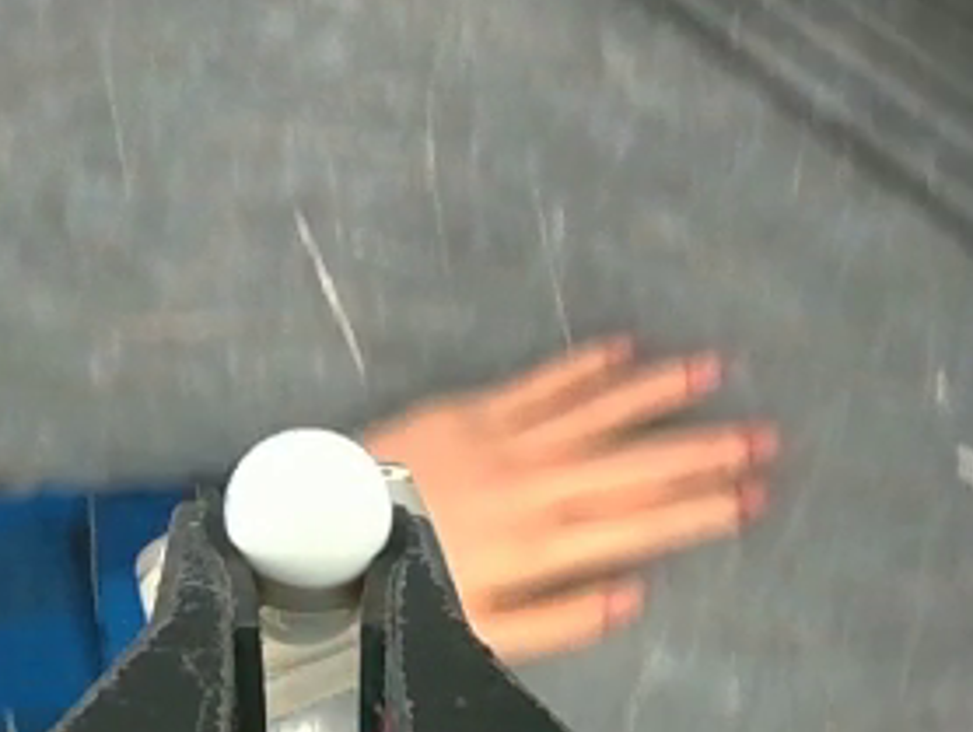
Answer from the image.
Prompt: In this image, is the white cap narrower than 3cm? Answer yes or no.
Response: yes

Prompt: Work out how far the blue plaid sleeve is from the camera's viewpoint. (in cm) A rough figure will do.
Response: roughly 48cm

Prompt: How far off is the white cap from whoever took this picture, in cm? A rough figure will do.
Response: roughly 13cm

